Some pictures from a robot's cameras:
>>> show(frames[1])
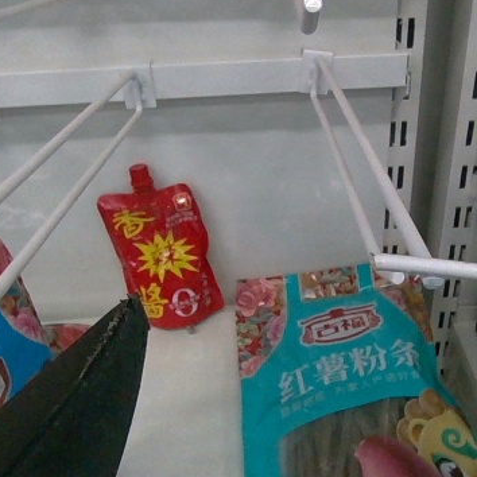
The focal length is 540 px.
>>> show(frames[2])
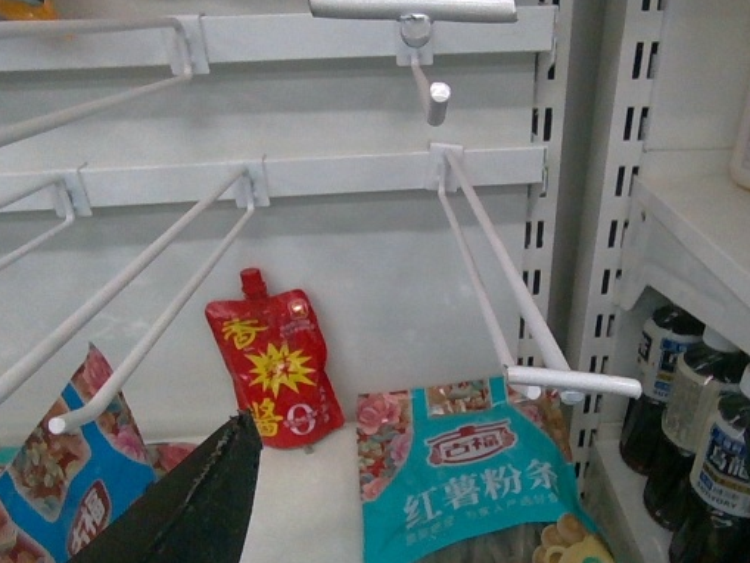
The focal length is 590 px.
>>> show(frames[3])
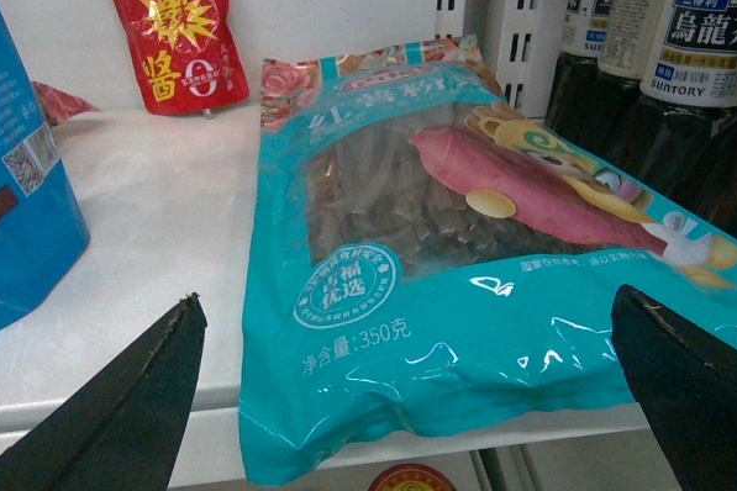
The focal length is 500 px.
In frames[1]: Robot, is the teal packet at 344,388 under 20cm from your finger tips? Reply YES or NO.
NO
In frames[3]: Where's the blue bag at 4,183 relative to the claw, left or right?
left
